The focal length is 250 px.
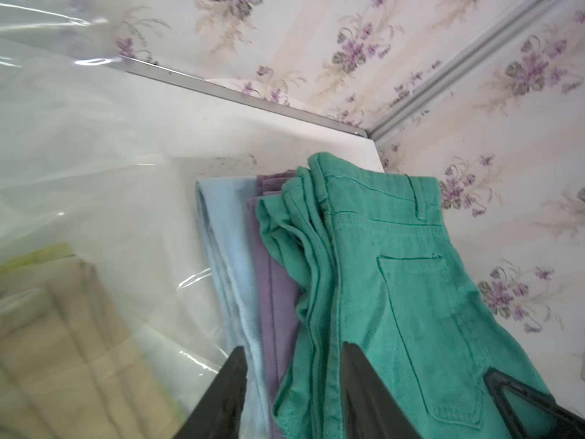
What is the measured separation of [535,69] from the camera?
1.361 feet

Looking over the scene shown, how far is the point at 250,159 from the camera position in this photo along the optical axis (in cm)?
36.4

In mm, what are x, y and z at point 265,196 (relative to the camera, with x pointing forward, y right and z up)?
(246, -26, 22)

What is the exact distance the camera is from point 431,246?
28.5 cm

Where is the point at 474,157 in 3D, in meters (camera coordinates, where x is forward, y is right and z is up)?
(0.491, 0.372, 0.118)

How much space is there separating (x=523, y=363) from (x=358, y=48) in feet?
1.526

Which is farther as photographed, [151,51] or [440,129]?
[440,129]

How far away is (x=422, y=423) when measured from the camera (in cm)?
19.9

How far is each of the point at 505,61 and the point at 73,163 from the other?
2.226 ft

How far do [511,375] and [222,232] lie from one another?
30.9 centimetres

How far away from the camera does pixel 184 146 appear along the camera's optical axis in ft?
1.019

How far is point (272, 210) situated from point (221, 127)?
0.626 feet

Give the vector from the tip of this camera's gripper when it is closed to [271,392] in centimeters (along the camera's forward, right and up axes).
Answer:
(10.8, -1.9, -8.3)

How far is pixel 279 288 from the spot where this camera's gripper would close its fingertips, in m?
0.127

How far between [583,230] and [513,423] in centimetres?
34.8

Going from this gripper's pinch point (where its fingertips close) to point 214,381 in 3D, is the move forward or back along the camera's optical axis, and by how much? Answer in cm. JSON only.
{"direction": "back", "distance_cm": 2.1}

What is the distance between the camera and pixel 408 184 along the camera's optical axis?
0.987 ft

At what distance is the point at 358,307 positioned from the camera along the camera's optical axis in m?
0.199

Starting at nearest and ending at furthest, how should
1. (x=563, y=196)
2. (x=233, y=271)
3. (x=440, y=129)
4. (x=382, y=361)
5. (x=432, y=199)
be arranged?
(x=382, y=361) < (x=233, y=271) < (x=432, y=199) < (x=563, y=196) < (x=440, y=129)

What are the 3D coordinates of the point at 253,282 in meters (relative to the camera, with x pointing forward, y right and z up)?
(0.233, -0.037, -0.056)

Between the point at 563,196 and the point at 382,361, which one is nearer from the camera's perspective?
the point at 382,361

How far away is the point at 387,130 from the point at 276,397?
1.984 ft

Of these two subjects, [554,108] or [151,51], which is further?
[554,108]

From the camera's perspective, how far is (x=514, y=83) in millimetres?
437

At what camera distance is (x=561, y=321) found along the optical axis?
1.328 feet

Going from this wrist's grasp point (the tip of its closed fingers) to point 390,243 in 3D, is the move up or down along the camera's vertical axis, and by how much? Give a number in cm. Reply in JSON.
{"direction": "up", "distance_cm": 2.6}

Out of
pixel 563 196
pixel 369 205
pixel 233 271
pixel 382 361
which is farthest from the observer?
pixel 563 196
